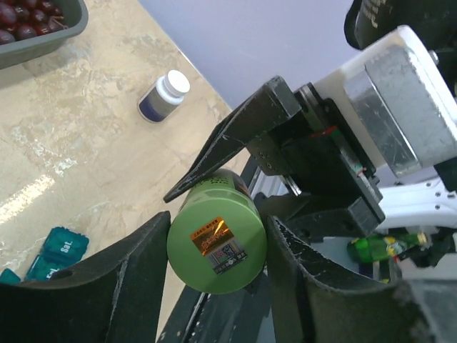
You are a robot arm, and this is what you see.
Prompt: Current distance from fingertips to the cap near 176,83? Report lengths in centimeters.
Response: 32.0 cm in a straight line.

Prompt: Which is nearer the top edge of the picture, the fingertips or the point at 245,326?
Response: The fingertips are nearer the top of the picture than the point at 245,326.

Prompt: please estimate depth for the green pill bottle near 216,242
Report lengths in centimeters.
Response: About 13.2 cm from the camera.

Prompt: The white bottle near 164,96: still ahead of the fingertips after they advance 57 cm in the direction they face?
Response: No

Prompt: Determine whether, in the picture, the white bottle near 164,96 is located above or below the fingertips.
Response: In the picture, the white bottle near 164,96 is above the fingertips.

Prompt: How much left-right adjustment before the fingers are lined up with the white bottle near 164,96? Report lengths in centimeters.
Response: Approximately 9.3 cm to the left.

